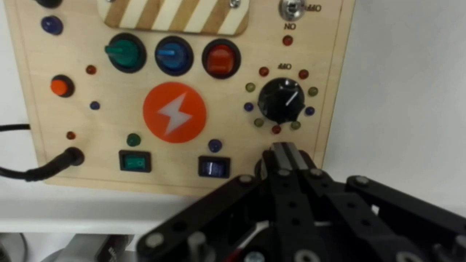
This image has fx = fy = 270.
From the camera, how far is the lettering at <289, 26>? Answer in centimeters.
14.4 cm
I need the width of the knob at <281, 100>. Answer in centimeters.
2.6 cm
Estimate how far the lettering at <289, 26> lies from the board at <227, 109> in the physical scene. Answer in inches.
2.3 in
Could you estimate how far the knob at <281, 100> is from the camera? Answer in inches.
5.9 in
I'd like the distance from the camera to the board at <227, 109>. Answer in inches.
6.4 in
